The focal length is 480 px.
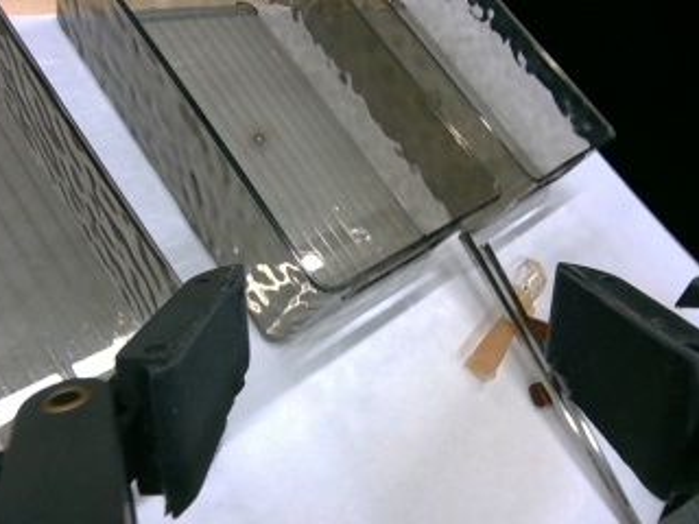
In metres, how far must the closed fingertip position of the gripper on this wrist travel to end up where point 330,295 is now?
0.099

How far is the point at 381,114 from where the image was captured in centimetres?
33.8

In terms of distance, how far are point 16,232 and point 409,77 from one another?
0.788 feet

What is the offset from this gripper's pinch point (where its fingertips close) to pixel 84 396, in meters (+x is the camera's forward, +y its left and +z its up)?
(-0.048, 0.049, -0.011)

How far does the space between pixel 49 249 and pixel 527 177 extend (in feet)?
0.941

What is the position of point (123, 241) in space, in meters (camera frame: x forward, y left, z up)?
(0.203, 0.096, 0.009)

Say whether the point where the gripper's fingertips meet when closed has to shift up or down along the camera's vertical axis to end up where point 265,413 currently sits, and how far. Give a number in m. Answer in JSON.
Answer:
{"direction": "down", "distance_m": 0.071}

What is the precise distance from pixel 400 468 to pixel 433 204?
0.174m

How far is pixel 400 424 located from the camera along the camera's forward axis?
0.275 meters

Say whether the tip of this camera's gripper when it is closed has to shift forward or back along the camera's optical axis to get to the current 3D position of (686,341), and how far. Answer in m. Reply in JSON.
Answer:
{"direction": "back", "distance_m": 0.045}

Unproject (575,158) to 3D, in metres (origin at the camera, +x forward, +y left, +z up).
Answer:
(0.352, -0.171, 0.078)

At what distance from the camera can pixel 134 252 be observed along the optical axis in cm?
19.7

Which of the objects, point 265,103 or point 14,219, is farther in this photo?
point 265,103

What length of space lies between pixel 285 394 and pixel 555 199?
33.5cm

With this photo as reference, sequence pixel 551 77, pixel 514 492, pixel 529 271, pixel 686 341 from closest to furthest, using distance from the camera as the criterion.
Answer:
pixel 686 341
pixel 514 492
pixel 529 271
pixel 551 77

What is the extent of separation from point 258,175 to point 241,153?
20 mm

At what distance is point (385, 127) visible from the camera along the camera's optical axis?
0.340 metres

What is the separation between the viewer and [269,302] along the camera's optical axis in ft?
0.793

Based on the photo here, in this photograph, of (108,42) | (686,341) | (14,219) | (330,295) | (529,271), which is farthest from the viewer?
(529,271)

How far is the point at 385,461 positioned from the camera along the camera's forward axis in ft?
0.853

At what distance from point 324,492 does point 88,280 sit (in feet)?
0.520

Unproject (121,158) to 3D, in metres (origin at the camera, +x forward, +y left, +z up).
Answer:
(0.279, 0.133, 0.061)

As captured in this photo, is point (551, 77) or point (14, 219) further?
point (551, 77)

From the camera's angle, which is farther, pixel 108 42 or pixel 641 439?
pixel 108 42

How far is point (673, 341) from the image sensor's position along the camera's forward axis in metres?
0.069

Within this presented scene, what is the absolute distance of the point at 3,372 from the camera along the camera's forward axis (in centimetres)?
20.5

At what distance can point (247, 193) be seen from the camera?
0.704 ft
